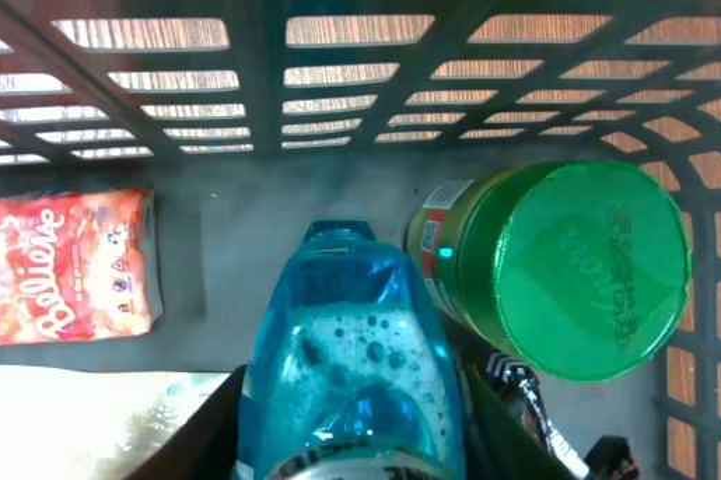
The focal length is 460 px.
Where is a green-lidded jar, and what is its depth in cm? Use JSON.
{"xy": [546, 244], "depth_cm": 12.9}
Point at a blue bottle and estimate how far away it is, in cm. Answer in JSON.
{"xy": [350, 372], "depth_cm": 7.3}
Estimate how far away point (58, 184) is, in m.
0.175
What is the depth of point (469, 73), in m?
0.111
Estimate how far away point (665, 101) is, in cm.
15.1
